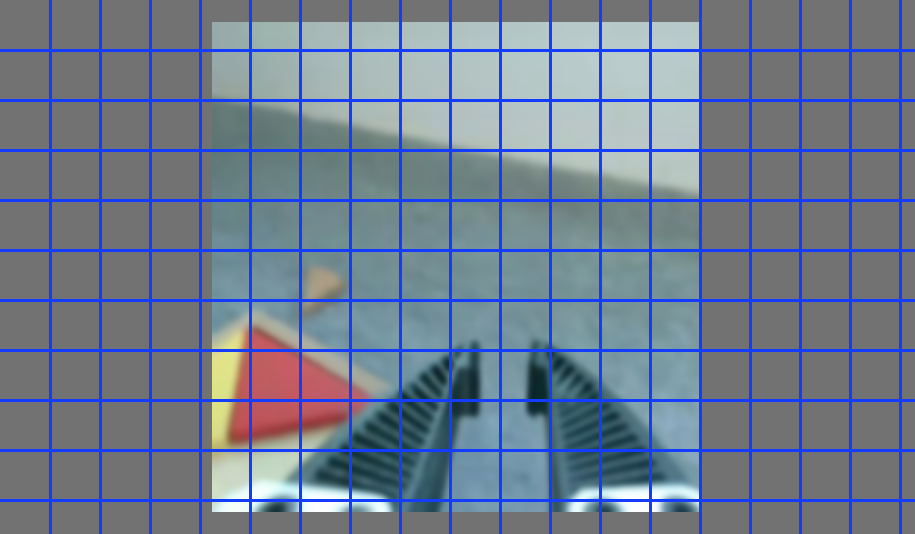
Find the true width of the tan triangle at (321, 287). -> ~2.1 cm
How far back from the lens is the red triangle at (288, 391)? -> ~22.4 cm
